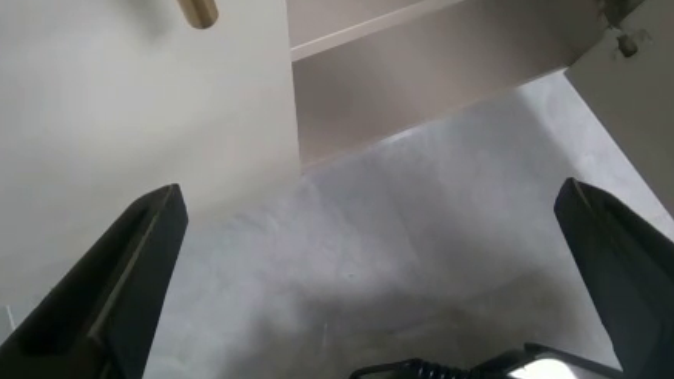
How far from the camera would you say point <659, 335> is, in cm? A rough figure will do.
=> About 9 cm
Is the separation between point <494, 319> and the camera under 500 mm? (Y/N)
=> N
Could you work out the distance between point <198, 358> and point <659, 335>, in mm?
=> About 660 mm
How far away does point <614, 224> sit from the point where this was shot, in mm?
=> About 110 mm
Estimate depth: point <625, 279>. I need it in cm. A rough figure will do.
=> About 10 cm
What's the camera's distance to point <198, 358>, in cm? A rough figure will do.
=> About 67 cm
